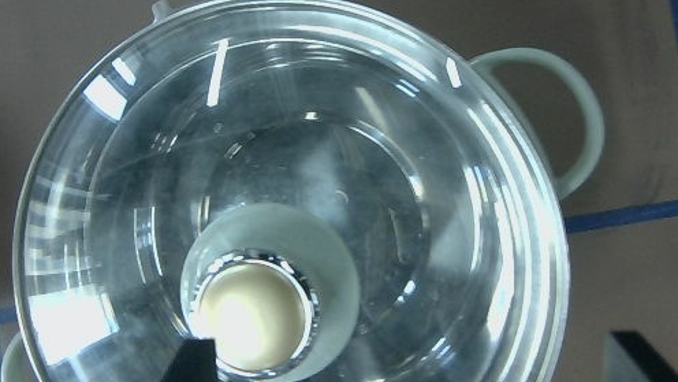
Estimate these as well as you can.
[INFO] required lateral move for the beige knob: Left.
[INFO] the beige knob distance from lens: 0.225 m.
